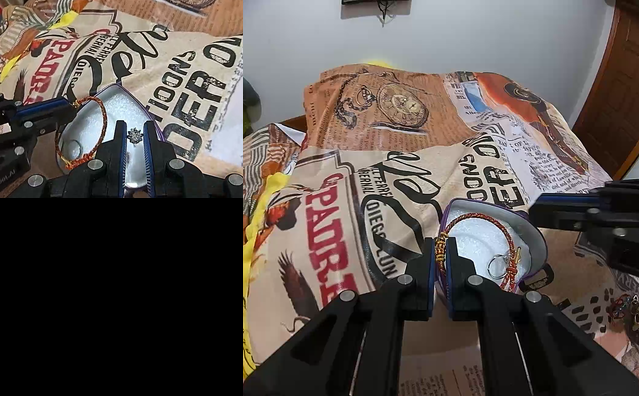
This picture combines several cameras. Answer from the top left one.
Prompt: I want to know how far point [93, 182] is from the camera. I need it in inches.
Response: 3.0 in, roughly.

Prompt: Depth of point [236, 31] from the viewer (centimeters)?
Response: 29.2 cm or so.

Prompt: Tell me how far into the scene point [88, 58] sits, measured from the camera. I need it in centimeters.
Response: The depth is 24.4 cm.

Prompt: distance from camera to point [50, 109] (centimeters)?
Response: About 15.6 cm from the camera.

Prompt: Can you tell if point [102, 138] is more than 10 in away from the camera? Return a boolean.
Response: false

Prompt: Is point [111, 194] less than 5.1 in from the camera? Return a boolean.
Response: true

